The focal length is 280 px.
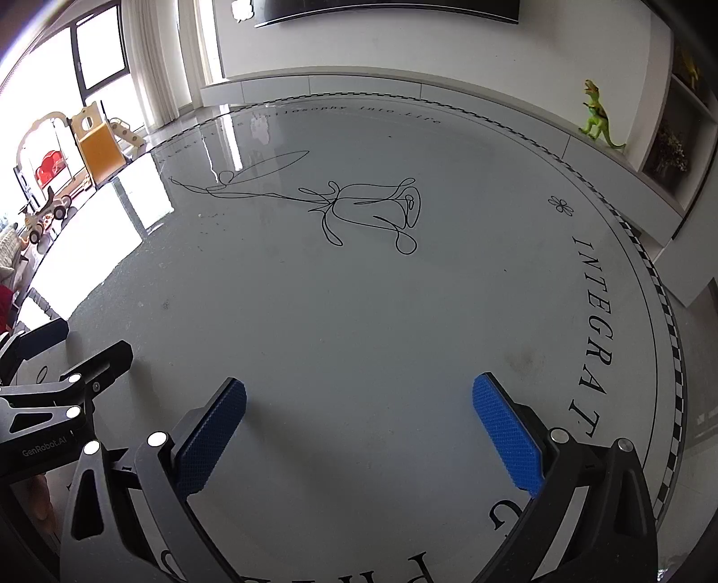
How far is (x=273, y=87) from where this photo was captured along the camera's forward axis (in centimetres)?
121.6

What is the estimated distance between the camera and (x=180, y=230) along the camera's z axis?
0.179 metres

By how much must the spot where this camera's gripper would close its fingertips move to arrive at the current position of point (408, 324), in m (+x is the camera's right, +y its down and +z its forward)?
(0.022, -0.025, 0.004)

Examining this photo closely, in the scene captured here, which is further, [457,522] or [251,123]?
[251,123]

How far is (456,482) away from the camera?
0.089 m

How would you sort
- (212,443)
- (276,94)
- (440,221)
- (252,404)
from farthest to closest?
1. (276,94)
2. (440,221)
3. (252,404)
4. (212,443)

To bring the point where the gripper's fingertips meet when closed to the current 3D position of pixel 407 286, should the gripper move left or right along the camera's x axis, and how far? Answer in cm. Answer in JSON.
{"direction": "right", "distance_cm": 2.4}

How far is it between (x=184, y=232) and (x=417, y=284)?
176 millimetres

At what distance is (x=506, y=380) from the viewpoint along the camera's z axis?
0.376 ft

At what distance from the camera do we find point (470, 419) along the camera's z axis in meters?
0.105

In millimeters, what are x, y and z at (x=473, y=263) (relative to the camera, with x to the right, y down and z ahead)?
(69, -23, 158)

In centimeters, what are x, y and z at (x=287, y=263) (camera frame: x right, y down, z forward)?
(-4.3, -2.3, 15.6)

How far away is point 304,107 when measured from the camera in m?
0.366

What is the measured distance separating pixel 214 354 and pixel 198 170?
238 mm

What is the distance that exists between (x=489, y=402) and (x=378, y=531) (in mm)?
66

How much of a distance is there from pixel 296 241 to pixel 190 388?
10.7cm

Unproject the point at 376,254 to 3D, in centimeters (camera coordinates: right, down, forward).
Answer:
(0.9, -2.8, 16.1)

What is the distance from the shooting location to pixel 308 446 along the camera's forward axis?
0.324 ft

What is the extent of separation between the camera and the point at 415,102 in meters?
0.390

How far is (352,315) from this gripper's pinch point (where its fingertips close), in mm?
31

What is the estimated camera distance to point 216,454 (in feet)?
0.241

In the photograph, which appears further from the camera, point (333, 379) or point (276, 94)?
point (276, 94)

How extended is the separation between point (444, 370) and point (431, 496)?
57 millimetres

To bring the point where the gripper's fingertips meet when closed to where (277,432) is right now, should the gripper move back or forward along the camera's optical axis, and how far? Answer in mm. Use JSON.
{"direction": "back", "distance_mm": 28}

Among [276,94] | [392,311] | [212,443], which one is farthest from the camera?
[276,94]

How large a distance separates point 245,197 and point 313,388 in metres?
0.169
